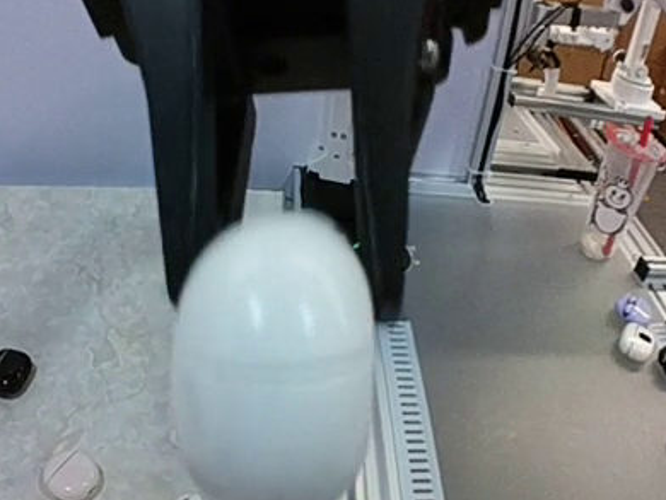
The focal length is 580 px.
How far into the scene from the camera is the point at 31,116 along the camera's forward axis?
0.80 meters

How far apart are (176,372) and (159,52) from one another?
0.167 feet

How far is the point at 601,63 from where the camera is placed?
163.5cm

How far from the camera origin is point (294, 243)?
0.07 m

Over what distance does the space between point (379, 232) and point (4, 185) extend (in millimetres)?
886

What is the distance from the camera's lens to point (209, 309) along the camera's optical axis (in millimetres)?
63

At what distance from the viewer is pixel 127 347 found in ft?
1.90

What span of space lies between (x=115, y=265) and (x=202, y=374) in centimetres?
67.0

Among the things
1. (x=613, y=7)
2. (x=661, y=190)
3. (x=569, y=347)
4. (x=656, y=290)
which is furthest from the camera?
(x=661, y=190)

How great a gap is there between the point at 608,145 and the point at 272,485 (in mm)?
779

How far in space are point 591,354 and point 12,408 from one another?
63.9cm

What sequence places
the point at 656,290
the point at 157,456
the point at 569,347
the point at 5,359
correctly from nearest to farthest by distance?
the point at 157,456 → the point at 5,359 → the point at 569,347 → the point at 656,290

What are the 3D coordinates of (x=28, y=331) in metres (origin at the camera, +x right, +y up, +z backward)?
(-0.333, -0.092, -0.574)

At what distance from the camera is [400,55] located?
85 millimetres

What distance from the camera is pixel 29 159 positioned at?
84.0 cm

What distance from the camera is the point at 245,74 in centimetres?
13.5

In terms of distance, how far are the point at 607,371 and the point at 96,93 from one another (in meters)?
0.78

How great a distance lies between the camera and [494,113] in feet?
2.78

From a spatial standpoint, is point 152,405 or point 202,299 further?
point 152,405

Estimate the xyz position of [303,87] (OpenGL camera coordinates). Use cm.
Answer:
(-0.7, 4.1, -14.5)

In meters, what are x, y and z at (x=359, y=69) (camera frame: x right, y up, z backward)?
(0.004, 0.027, -0.085)
